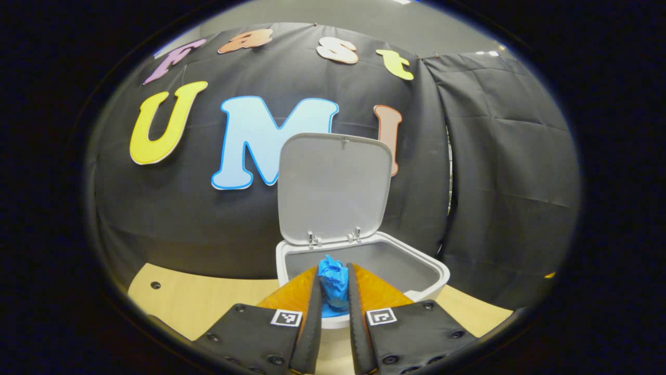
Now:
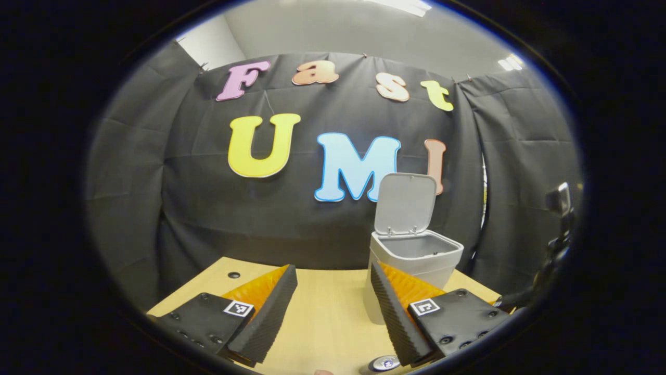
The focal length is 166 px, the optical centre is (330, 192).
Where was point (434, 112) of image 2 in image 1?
[388, 78]
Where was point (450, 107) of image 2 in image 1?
[410, 76]
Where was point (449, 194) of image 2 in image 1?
[407, 176]
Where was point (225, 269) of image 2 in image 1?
[148, 278]
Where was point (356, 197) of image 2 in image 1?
[269, 181]
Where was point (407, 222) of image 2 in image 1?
[342, 220]
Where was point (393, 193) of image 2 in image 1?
[311, 168]
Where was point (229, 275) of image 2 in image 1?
[151, 285]
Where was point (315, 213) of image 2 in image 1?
[219, 207]
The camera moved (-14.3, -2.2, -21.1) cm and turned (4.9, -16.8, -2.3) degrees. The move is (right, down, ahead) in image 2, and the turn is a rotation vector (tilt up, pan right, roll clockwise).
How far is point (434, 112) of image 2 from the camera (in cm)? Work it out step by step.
In image 1: (388, 78)
Lens distortion: too large to triangulate
Depth ≈ 73.9 cm
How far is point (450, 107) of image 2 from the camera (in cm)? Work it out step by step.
In image 1: (410, 76)
Lens distortion: too large to triangulate
Depth ≈ 74.9 cm
